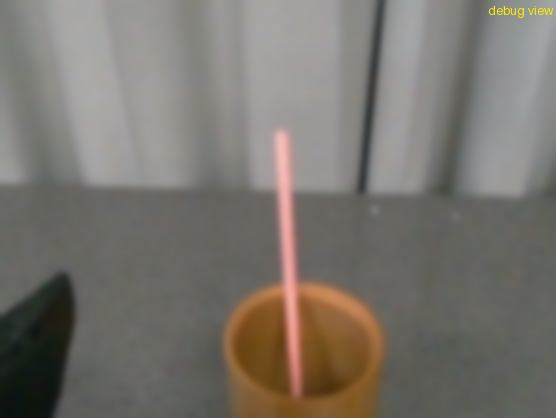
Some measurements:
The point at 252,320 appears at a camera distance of 32.5 centimetres.
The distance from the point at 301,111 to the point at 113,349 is 29.0 centimetres.
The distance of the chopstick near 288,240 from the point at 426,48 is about 31.4 centimetres.
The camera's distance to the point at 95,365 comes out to 45.5 centimetres.
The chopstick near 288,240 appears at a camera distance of 31.7 centimetres.
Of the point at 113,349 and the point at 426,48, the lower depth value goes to the point at 113,349.
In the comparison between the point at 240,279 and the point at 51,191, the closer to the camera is the point at 240,279.
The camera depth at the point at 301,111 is 59.9 centimetres.
